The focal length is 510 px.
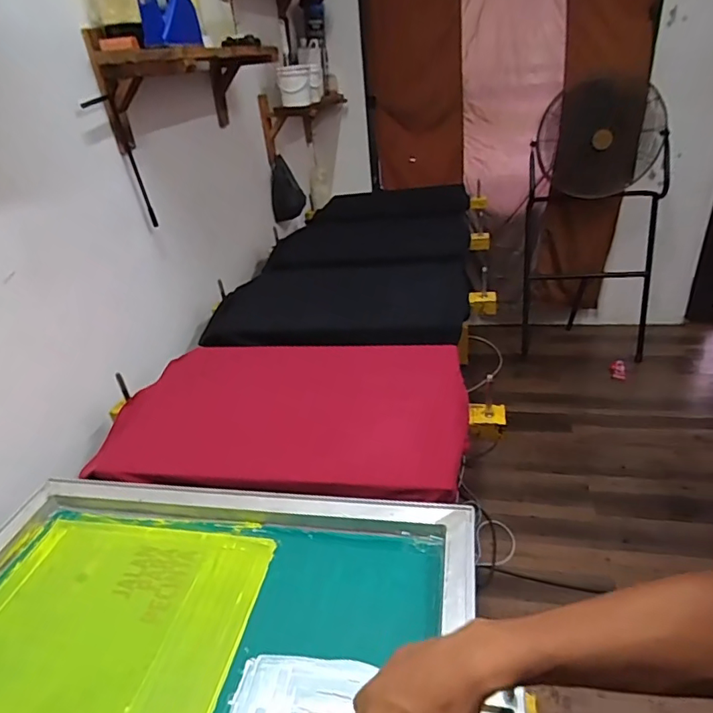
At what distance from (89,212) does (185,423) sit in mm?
501

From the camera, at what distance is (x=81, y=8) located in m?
1.024

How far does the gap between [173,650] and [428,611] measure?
0.293m

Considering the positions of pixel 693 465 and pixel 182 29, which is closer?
pixel 182 29

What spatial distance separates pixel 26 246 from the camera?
3.159ft

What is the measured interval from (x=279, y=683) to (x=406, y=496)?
0.972 feet

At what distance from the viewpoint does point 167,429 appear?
104.7 centimetres

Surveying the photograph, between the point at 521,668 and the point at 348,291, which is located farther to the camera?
the point at 348,291

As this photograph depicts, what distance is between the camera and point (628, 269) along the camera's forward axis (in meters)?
2.482

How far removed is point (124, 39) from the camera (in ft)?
3.405

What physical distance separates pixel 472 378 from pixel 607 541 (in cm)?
101.1

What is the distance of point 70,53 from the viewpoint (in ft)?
3.419

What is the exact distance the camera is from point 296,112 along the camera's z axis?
185.3cm

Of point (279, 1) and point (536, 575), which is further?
point (279, 1)

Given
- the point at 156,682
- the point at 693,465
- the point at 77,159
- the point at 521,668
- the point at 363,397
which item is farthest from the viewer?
the point at 693,465

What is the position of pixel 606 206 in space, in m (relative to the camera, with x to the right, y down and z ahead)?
(1.170, -0.703, 2.378)

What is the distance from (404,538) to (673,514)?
147.5cm

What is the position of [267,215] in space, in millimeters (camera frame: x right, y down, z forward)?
(-346, -545, 1967)

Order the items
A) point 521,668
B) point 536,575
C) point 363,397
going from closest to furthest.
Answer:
point 521,668, point 363,397, point 536,575

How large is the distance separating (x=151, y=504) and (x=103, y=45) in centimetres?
94.3

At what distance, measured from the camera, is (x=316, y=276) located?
5.412ft

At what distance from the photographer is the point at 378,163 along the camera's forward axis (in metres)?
2.471

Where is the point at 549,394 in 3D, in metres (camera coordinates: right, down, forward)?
(0.895, 0.176, 2.365)
